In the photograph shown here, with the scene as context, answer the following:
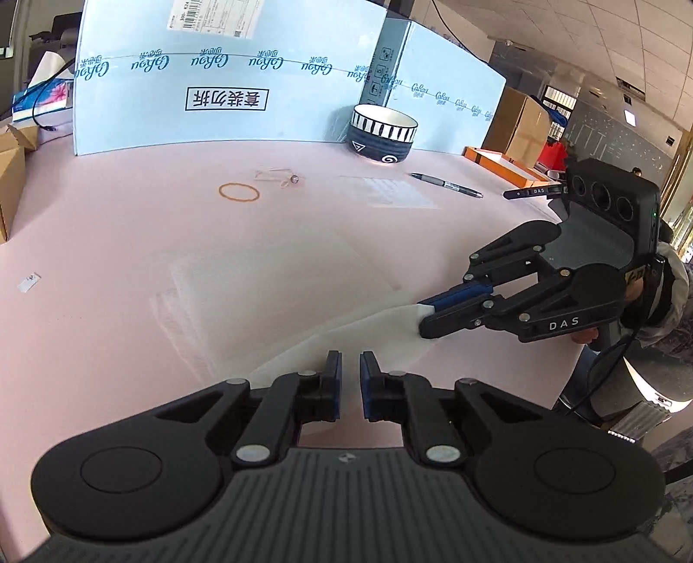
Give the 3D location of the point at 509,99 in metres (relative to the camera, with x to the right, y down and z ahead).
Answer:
(0.592, -0.668, 0.939)

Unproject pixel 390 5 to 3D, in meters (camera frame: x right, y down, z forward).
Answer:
(0.101, -0.645, 0.547)

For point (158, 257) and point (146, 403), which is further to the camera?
point (158, 257)

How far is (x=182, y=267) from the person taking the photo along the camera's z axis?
213mm

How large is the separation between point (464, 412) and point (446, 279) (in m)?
0.22

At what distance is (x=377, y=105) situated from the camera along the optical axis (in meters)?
0.58

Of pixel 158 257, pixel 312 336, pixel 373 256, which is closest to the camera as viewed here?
pixel 312 336

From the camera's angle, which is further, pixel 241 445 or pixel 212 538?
pixel 241 445

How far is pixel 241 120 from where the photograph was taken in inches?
17.42

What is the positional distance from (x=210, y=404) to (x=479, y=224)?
0.43 meters

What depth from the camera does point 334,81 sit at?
0.48 meters

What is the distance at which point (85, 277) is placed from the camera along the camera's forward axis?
17.4 cm

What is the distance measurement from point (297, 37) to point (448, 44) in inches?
14.38

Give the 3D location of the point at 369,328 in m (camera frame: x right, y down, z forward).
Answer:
(0.013, 0.028, 0.195)

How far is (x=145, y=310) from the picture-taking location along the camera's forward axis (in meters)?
0.17

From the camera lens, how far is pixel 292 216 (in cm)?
30.6

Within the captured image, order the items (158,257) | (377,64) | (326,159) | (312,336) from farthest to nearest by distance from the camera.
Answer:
(377,64) > (326,159) > (158,257) > (312,336)

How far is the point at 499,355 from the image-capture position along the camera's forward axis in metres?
0.23

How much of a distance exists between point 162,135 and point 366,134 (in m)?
0.32

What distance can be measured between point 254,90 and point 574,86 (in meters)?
6.75

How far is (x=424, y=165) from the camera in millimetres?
604

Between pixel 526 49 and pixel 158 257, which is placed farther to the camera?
pixel 526 49

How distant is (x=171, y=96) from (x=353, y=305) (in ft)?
1.30
